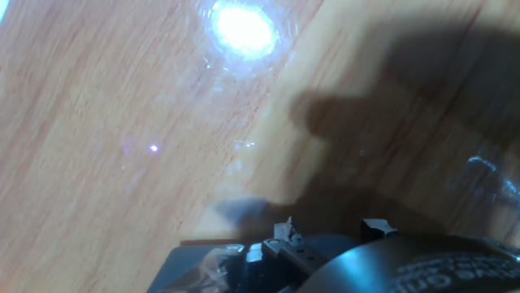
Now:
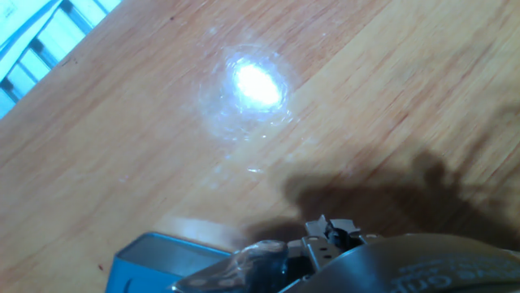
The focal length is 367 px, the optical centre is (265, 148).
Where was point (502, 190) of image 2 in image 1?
out of view
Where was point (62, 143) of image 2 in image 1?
[24, 194]
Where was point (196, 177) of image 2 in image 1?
[211, 185]
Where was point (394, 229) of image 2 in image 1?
[495, 173]
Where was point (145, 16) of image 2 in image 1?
out of view
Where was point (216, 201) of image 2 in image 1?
[247, 206]
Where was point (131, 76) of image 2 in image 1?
[76, 77]
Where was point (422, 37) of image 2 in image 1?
out of view
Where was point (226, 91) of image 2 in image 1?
[212, 56]
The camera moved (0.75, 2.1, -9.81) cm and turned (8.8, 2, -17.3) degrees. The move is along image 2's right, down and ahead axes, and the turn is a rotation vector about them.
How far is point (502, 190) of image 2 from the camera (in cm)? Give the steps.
Same point in image 1: out of view, so can't triangulate
Depth ≈ 33.3 cm
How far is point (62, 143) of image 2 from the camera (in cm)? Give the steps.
Same point in image 1: (24, 194)
Lens distortion: small
With the camera's turn undone = (24, 194) rotated by (-8.8, -2, 17.3) degrees = (-10, 174)
Disparity in x = -10 − 62 = -72 px
Pixels from centre = -10 − 265 = -275 px
Depth = (focal length × move right − pixels from centre × move ahead) ÷ disparity = (367 × 0.75 − (-275) × (-9.81)) ÷ (-72) = (275.25 − 2697.75) ÷ (-72) = -2422.5 ÷ (-72) = 33.6 cm
